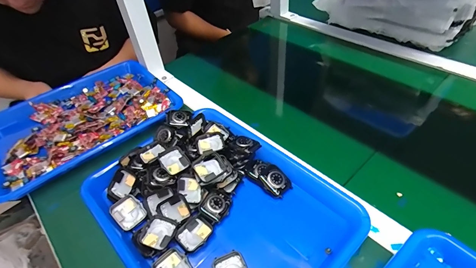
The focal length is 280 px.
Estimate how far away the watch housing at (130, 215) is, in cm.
39.5
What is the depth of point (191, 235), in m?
0.355
